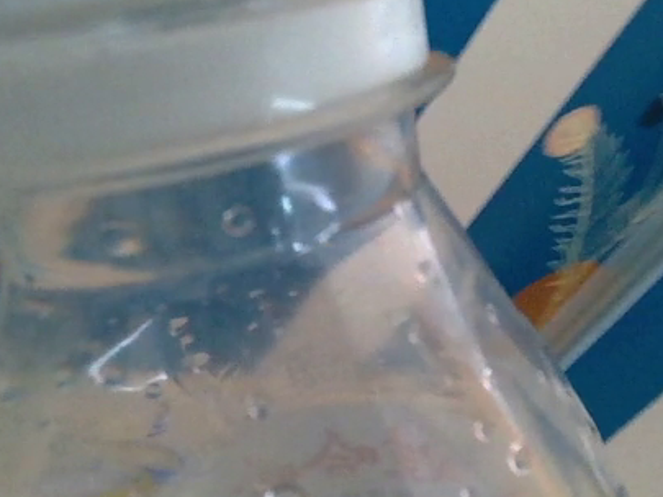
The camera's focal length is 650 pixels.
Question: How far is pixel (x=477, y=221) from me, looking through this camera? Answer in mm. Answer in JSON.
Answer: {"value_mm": 576}

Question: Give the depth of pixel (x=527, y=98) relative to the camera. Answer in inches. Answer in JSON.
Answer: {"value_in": 19.6}

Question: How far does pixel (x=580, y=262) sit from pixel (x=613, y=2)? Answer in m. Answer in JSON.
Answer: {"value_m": 0.316}

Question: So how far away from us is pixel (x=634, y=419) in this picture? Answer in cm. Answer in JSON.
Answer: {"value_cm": 71.8}

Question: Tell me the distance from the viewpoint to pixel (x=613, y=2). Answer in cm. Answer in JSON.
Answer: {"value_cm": 46.6}

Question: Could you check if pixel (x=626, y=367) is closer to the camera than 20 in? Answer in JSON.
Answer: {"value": false}

